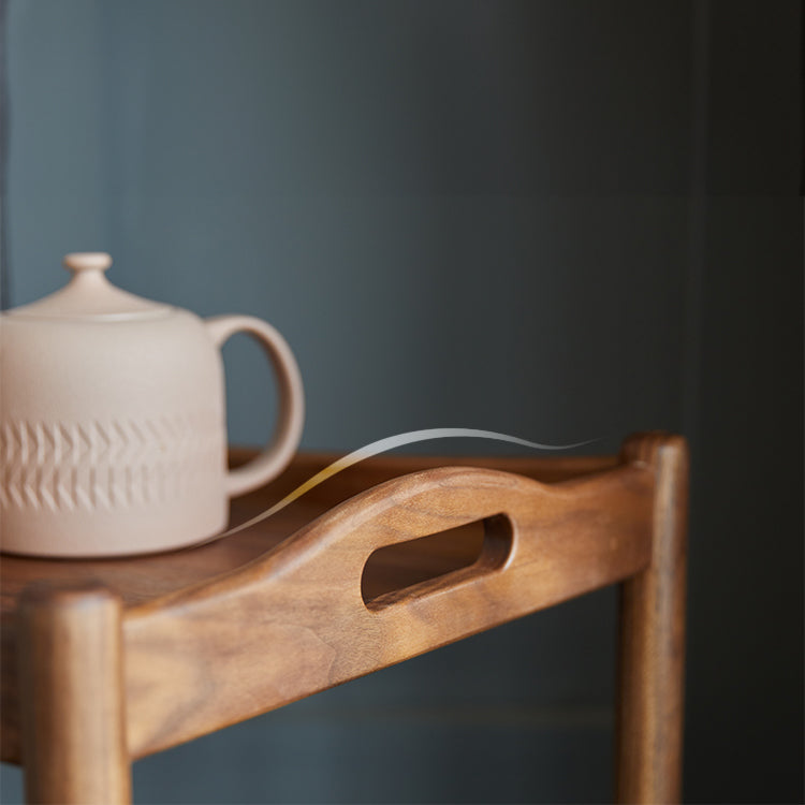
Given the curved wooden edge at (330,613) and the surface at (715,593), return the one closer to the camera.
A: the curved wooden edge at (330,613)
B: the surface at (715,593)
A
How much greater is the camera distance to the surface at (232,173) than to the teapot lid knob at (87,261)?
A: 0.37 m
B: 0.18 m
A
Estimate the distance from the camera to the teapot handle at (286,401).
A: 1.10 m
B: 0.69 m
A
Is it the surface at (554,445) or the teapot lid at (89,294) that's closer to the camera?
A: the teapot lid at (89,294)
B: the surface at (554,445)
A
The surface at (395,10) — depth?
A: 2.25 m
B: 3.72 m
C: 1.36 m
C
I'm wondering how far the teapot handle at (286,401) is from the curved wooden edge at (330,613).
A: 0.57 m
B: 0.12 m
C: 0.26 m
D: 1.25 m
C
